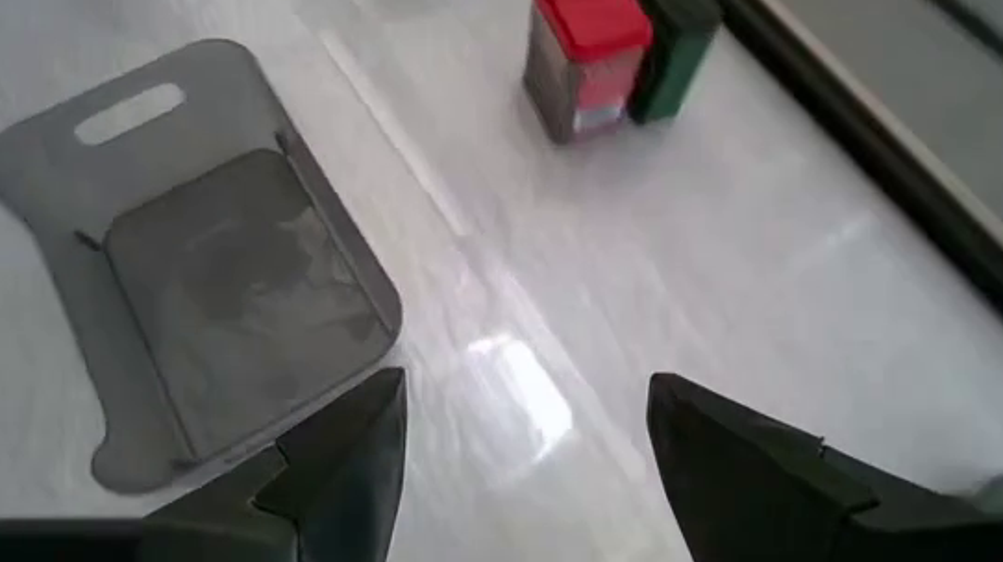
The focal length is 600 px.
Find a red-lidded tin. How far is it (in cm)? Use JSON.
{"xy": [589, 23], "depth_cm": 31.1}
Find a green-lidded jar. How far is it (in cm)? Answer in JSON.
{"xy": [680, 4], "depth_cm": 31.2}
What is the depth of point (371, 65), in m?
0.41
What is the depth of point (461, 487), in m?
0.30
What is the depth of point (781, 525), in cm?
6.8
